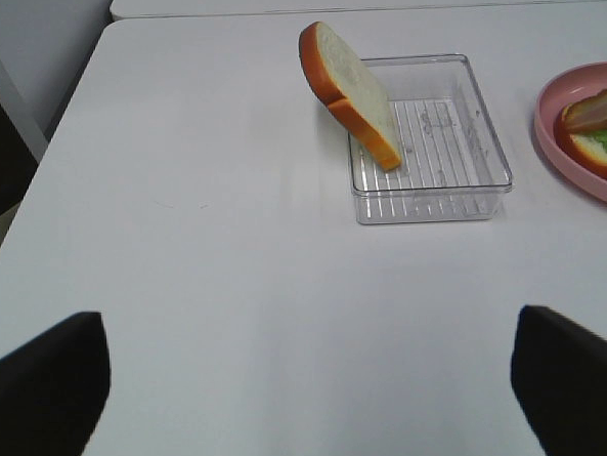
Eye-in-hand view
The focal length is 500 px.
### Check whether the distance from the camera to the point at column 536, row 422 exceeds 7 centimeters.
Yes

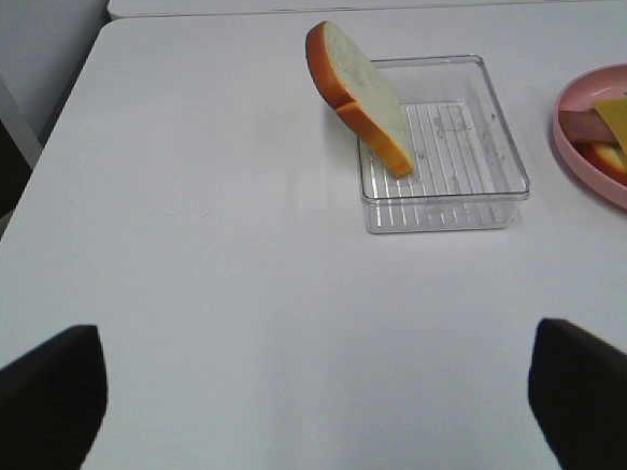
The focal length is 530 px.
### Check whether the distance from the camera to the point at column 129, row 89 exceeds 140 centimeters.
No

